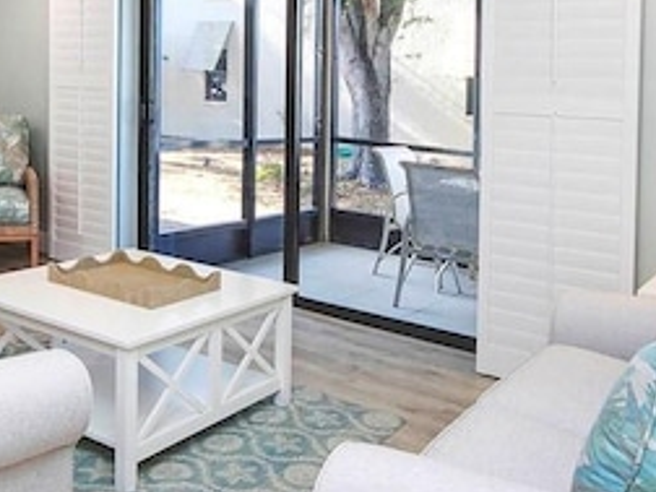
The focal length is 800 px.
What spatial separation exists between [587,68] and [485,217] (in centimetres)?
74

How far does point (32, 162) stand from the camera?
17.5 ft

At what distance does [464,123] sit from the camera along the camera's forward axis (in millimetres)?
4945

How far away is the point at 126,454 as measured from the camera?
2.37 meters

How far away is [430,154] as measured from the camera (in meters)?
5.13

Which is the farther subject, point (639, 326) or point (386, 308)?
point (386, 308)

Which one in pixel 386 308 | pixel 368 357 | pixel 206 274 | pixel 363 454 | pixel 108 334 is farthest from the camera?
pixel 386 308

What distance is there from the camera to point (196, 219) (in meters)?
5.11

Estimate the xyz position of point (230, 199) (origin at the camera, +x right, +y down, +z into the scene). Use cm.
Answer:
(-64, -31, 514)

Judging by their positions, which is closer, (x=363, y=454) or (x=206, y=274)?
(x=363, y=454)

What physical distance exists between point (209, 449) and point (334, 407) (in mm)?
570

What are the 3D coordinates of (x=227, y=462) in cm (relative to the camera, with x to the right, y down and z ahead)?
(-33, 68, 262)

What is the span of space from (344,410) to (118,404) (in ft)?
3.26

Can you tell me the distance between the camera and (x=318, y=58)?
517cm

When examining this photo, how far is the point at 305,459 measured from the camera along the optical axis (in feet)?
8.77

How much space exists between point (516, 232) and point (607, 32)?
0.89 m

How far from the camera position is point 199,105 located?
4928 millimetres

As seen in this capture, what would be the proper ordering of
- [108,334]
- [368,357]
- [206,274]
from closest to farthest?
[108,334]
[206,274]
[368,357]

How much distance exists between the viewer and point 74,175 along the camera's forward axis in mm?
5010

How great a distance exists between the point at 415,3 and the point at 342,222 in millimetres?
1564

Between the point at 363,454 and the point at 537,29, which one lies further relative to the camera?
the point at 537,29

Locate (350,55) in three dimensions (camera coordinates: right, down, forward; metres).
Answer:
(0.14, -1.28, 5.26)

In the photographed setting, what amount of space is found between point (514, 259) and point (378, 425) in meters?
1.00
